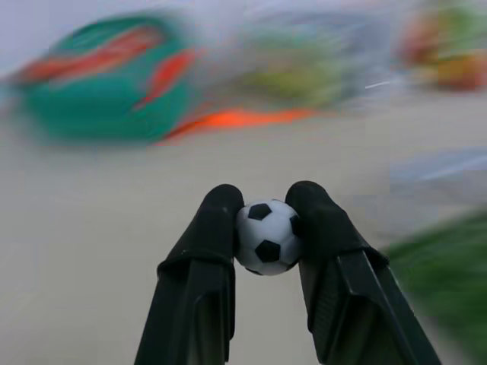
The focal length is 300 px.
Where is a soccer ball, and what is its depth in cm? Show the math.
Pixel: (266, 237)
Endpoints: (268, 200), (268, 275)
Size in pixels = 275 - 200 = 75 px
Real size: about 2.0 cm
Depth = focal length * real size / size in pixels = 300 * 2.0 / 75 = 8.0 cm
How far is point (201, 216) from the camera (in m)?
0.07
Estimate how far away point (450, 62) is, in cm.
42.5
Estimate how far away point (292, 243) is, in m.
0.08
